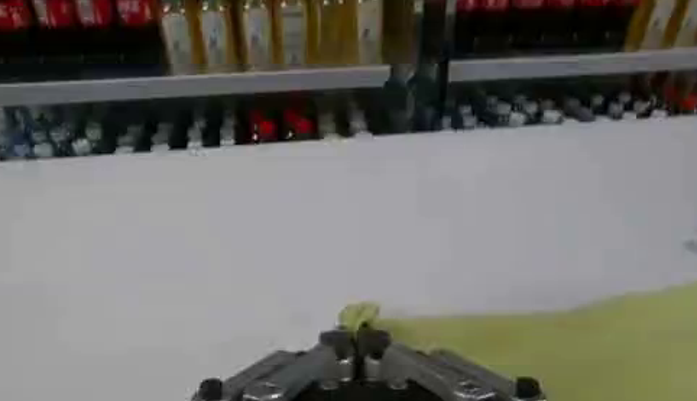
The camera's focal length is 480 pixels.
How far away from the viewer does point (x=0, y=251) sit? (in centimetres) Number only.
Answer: 30.6
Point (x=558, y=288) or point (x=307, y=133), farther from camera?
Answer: point (x=307, y=133)
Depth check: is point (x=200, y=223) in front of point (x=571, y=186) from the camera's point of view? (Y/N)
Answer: Y.
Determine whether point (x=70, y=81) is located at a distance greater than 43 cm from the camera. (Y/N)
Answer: Y.
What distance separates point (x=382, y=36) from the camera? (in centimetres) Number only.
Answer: 96.7
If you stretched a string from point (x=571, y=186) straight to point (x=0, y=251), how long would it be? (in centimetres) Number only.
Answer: 43.1
